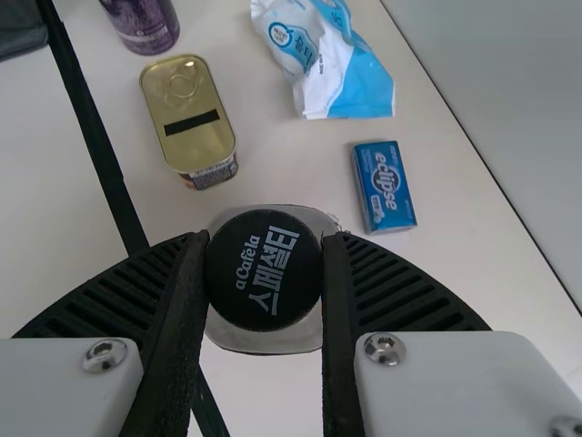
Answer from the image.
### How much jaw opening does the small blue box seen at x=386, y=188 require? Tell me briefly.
It's about 1.7 inches across.

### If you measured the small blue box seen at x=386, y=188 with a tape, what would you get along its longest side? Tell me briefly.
Roughly 3.1 inches.

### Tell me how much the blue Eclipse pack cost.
Can't tell from the photo

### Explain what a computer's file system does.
It organizes how data is stored, named and retrieved on a storage device.

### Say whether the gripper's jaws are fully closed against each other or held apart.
Held apart, partly open

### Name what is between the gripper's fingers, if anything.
A container with a round black lid

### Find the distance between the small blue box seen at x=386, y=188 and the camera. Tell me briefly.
I'd estimate 11.8 inches.

